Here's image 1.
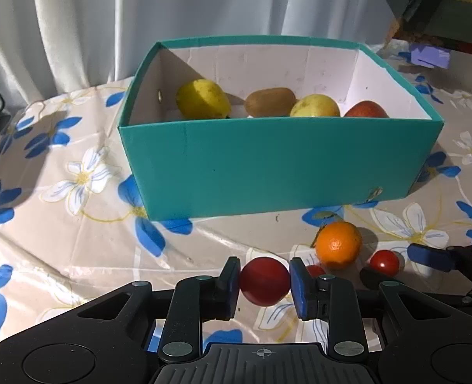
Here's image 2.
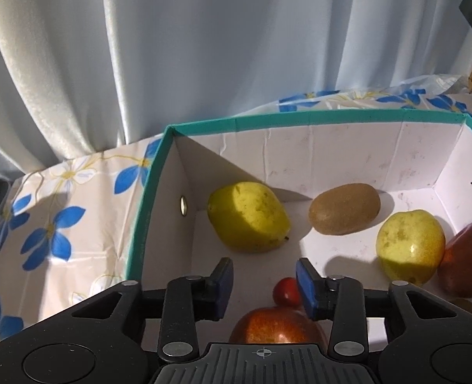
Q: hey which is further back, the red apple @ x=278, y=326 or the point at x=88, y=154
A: point at x=88, y=154
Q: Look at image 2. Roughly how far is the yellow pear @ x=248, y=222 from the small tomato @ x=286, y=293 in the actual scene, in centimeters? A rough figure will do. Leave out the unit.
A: 6
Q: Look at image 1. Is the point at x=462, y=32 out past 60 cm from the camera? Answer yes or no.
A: no
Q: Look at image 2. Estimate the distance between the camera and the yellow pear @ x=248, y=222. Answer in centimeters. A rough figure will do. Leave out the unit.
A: 23
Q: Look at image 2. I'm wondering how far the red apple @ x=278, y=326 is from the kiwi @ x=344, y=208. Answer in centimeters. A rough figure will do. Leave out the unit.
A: 13
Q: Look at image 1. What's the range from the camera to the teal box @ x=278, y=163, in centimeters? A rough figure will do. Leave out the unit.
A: 24
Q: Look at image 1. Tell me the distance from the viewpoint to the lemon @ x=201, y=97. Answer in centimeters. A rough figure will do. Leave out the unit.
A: 34
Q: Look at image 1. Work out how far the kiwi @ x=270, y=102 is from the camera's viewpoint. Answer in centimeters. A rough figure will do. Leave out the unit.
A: 37
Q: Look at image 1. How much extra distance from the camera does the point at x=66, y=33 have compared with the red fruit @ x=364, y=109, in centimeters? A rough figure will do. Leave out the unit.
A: 8
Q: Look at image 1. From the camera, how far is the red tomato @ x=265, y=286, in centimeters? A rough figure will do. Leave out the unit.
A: 13
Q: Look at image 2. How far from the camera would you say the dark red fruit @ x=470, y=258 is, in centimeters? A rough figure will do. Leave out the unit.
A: 17
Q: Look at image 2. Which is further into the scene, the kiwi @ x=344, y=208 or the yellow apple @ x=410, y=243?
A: kiwi
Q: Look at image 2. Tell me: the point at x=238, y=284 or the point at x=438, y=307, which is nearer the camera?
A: point at x=438, y=307
